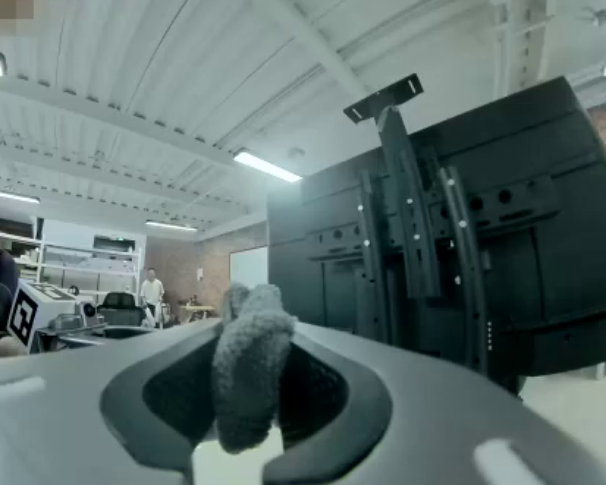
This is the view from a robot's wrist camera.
Q: From this vantage point, how far off is the stand @ column 413, row 229?
a) 0.30 meters
b) 0.54 meters
c) 0.17 meters
A: b)
Q: From this vantage point, how far off is the spot at pixel column 219, row 128?
a) 1.12 meters
b) 2.08 meters
A: b)
Q: From this vantage point, how far off is the spot at pixel column 138, row 158?
a) 2.32 meters
b) 4.90 meters
c) 3.37 meters
A: a)
Q: From this vantage point, how far off is the grey cloth @ column 248, row 369?
a) 0.21 meters
b) 0.12 meters
c) 0.07 meters
d) 0.38 meters
A: c)
